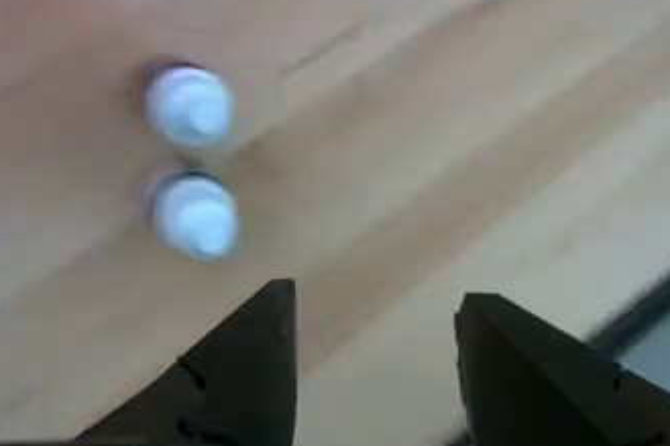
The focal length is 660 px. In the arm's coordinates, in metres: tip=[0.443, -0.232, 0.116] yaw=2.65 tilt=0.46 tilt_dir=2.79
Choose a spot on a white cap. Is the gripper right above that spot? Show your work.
White cap: pixel (190, 98)
Where the gripper would land: (215, 179)
Offset right in the picture ≈ -0.016 m
Offset up in the picture ≈ 0.029 m
Picture right, in the arm's axes = (cos(yaw), sin(yaw)) = (cos(2.65), sin(2.65)) = (-0.882, 0.472)
Picture up, in the arm's axes = (-sin(yaw), cos(yaw)) = (-0.472, -0.882)
Move = offset right · picture right + offset up · picture up = -0.016 · (-0.882, 0.472) + 0.029 · (-0.472, -0.882) = (0.000, -0.033) m
Goal = tip + move = (0.443, -0.232) + (0.000, -0.033) = (0.443, -0.265) m
Distance to move = √(0.000² + (-0.033)²) = 0.033 m
Lined up (within 0.02 m)? 0.033 ≥ 0.02, so no
